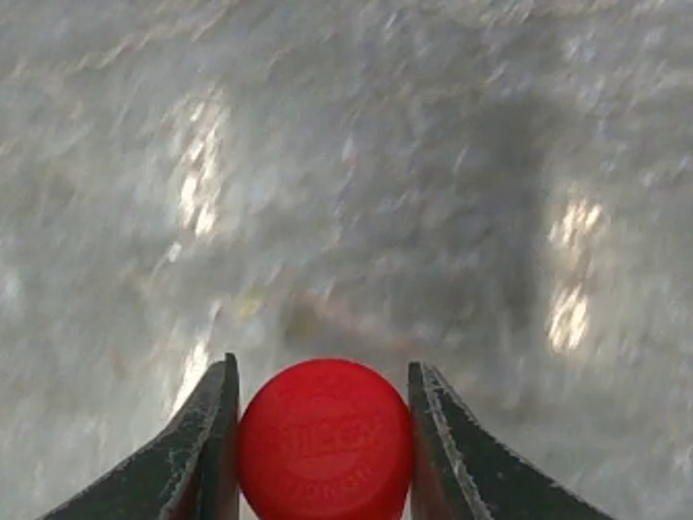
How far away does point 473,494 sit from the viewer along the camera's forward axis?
0.288 feet

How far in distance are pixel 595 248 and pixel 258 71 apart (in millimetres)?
74

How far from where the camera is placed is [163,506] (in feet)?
0.27

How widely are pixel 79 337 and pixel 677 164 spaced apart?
0.13 metres

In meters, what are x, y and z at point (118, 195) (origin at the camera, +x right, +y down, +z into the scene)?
(-0.047, -0.014, 0.168)

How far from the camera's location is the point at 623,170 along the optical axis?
15.2cm

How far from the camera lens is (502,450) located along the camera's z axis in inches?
4.01

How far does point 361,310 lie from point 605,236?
50 millimetres

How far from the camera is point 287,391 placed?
12.8 centimetres

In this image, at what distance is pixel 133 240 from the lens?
169 mm

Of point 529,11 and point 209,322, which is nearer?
point 529,11

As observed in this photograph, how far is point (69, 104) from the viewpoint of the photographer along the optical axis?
0.545ft

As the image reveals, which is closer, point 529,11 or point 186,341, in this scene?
point 529,11

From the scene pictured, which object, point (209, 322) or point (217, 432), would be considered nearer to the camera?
point (217, 432)

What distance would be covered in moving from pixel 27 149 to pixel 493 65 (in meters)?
0.10

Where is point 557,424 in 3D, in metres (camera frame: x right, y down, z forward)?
(0.043, 0.033, 0.163)

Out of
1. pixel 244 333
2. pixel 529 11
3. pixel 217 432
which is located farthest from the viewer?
pixel 244 333

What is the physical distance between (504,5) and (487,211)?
39 mm

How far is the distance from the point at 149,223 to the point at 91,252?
1.5cm

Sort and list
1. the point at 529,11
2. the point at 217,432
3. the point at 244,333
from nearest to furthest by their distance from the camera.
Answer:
the point at 217,432
the point at 529,11
the point at 244,333

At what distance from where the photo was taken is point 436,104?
15.5 centimetres

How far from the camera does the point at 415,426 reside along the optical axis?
11.6cm

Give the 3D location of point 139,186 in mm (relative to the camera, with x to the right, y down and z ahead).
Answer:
(-43, -15, 167)
